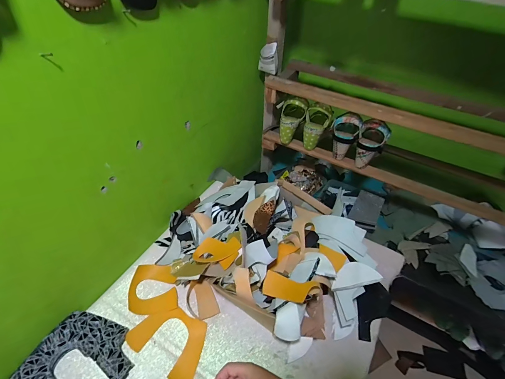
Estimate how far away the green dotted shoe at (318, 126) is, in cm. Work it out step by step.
Opposite edges: (322, 103), (311, 150)
True size parallel to the image plane ≈ 15.2 cm
Size in the image = √((322 - 311)² + (150 - 103)²) = 48 px
Focal length ≈ 260 px
Depth = focal length × true size / size in the image = 260 × 15.2 / 48 = 82.3 cm
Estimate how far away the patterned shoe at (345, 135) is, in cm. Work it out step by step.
Opposite edges: (355, 113), (334, 158)
True size parallel to the image plane ≈ 15.4 cm
Size in the image = √((355 - 334)² + (158 - 113)²) = 50 px
Depth = focal length × true size / size in the image = 260 × 15.4 / 50 = 80.1 cm
